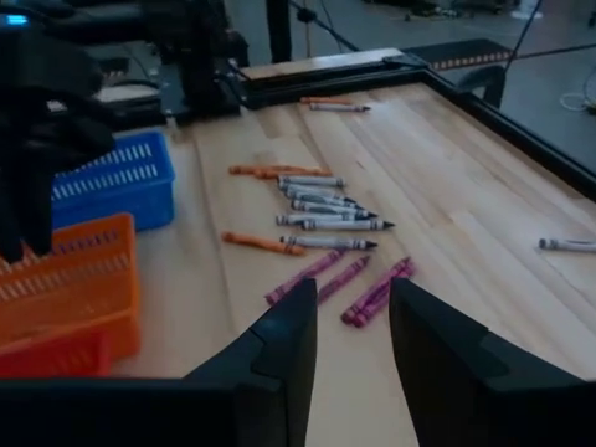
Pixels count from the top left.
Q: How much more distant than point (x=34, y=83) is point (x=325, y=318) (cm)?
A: ~7.1 centimeters
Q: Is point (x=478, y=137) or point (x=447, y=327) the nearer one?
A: point (x=447, y=327)
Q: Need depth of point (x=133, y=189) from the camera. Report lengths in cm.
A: ~37.9 centimeters
